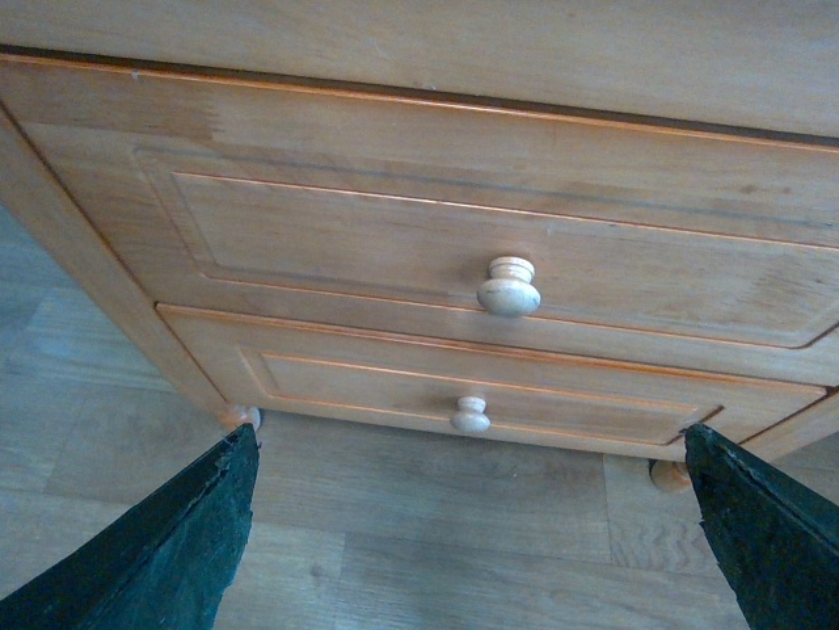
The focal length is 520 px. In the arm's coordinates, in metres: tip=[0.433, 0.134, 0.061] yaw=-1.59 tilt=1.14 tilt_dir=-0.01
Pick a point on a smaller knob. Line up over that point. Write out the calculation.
Smaller knob: pixel (471, 416)
Going straight down, the gripper lands: below the image
Error right in the image ~ 0.024 m
Error up in the image ~ 0.104 m
Image right, in the arm's axes = (cos(yaw), sin(yaw)) = (cos(-1.59), sin(-1.59)) = (-0.019, -1.000)
Image up, in the arm's axes = (-sin(yaw), cos(yaw)) = (1.000, -0.019)
Move = error right * image right + error up * image up = 0.024 * (-0.019, -1.000) + 0.104 * (1.000, -0.019) = (0.104, -0.026) m
New position = tip + move = (0.433, 0.134) + (0.104, -0.026) = (0.537, 0.108) m
Distance to move = sqrt(0.104**2 + (-0.026)**2) = 0.107 m
Lined up before the move (within 0.02 m)? 0.107 >= 0.02, so no
